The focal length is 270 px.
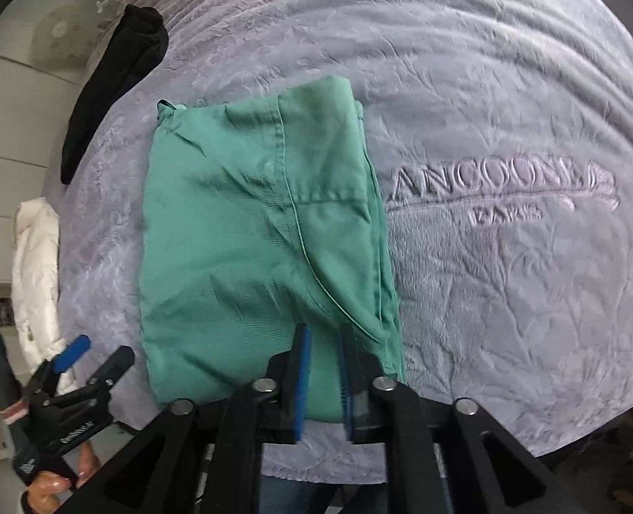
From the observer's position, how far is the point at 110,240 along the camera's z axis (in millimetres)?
333

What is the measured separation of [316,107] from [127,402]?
46.1 cm

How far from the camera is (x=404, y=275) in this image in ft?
0.613

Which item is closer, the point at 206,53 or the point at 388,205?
the point at 388,205

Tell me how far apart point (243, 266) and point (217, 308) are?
0.041 metres

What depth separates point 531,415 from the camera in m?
0.137

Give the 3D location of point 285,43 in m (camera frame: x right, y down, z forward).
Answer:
(-0.038, -0.250, 0.241)

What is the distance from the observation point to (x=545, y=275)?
0.148 meters

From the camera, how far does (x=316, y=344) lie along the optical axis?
0.171m

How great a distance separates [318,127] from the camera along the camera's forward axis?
194 mm

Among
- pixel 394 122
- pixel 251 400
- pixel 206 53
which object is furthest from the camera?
pixel 206 53

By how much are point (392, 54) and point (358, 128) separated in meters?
0.112

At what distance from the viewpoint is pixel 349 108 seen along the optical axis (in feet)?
0.610

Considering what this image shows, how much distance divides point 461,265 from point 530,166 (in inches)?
4.11

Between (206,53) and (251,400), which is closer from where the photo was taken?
(251,400)

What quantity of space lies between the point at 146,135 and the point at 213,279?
0.284m

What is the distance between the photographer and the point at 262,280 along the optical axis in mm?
186

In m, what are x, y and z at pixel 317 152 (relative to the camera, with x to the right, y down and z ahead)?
(0.000, -0.079, 0.193)

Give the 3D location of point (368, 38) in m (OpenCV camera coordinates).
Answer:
(0.053, -0.228, 0.209)

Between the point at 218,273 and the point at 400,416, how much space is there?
0.576 feet

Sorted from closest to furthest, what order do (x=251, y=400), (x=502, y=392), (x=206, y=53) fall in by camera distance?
(x=251, y=400), (x=502, y=392), (x=206, y=53)

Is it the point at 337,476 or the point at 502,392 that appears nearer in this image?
the point at 502,392

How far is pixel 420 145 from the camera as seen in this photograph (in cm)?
18.7
